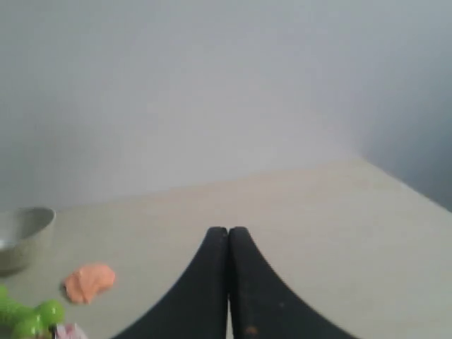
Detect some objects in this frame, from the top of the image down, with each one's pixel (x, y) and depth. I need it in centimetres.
metal bowl: [25, 234]; 57.9 cm
orange cloth: [87, 281]; 46.8 cm
green plush toy: [25, 322]; 38.0 cm

